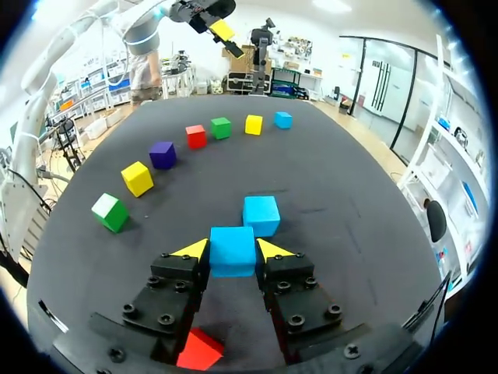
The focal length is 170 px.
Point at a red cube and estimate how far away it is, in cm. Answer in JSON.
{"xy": [196, 132], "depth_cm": 25.7}
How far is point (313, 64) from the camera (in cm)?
327.2
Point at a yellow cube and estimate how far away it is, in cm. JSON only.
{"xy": [137, 177], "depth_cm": 17.5}
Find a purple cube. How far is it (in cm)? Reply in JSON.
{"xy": [163, 156], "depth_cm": 21.5}
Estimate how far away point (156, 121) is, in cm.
37.2
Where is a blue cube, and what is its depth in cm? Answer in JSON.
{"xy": [232, 256], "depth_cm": 9.4}
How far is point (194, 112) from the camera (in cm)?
41.1
